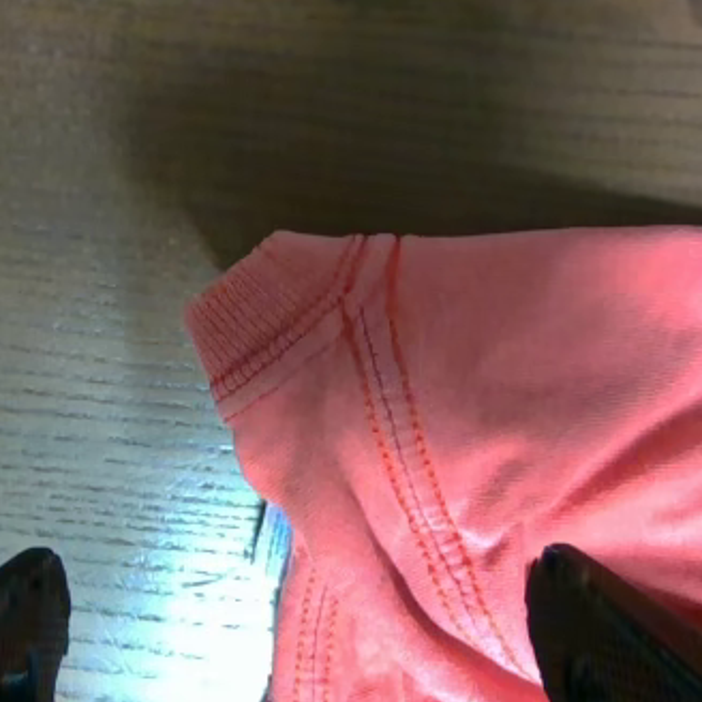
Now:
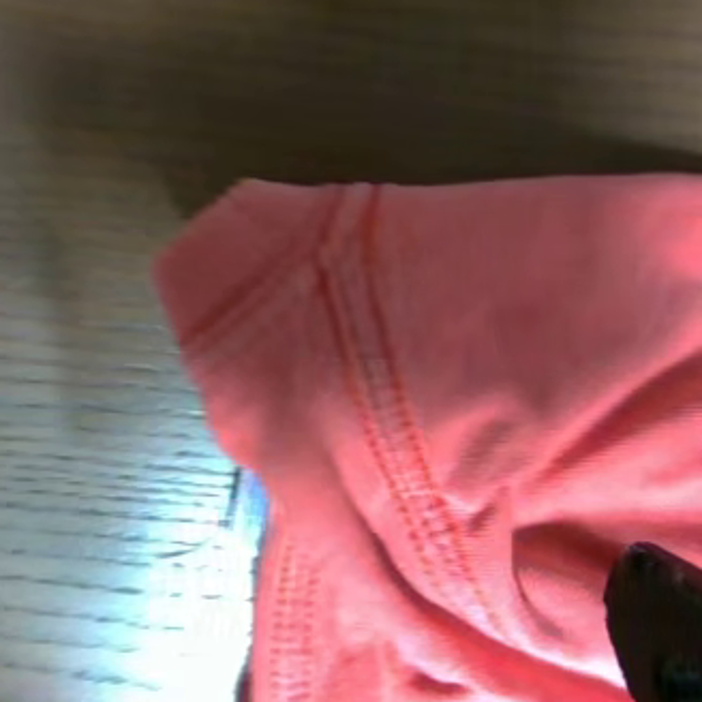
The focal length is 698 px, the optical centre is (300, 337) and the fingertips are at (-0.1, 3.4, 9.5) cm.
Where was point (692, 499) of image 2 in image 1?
[697, 538]
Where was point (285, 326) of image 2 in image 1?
[314, 369]
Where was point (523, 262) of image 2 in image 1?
[536, 309]
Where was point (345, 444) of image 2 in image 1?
[367, 480]
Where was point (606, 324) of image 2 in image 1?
[615, 368]
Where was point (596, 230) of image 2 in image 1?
[605, 278]
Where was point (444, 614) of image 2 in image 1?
[460, 646]
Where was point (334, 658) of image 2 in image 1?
[353, 688]
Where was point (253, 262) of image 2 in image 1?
[283, 309]
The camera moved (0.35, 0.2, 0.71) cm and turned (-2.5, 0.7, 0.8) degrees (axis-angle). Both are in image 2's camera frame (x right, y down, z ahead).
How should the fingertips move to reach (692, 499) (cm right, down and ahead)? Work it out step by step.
Same point in image 1: (697, 538)
Lens distortion: small
With the camera's turn undone = (697, 538) rotated by (2.5, -0.7, -0.8) degrees = (684, 499)
Parallax in x = 684 − 692 = -8 px, too small to triangulate
Depth by eye ≈ 14.7 cm
Right of the camera ≈ 8.4 cm
Down from the camera ≈ 3.5 cm
From the fingertips = (right, down, depth) − fingertips = (8.4, 3.5, 14.7) − (-0.1, 3.4, 9.5) = (8.5, 0.1, 5.2) cm
If I closed now, would that point be between the fingertips? no
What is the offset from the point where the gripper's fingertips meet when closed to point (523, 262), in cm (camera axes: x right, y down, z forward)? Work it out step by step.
Same point in image 1: (536, 309)
Lens distortion: small, but the point shifts too little to triangulate reliably
Depth by eye ≈ 14.0 cm
Right of the camera = (x − centre x) × depth ÷ focal length = (523 − 300) × 14.0 ÷ 698 = 4.5 cm
Down from the camera = (y − centre y) × depth ÷ focal length = (262 − 337) × 14.0 ÷ 698 = -1.5 cm
From the fingertips = (right, down, depth) − fingertips = (4.5, -1.5, 14.0) − (-0.1, 3.4, 9.5) = (4.6, -4.9, 4.5) cm
If I closed now, would that point be between the fingertips? no
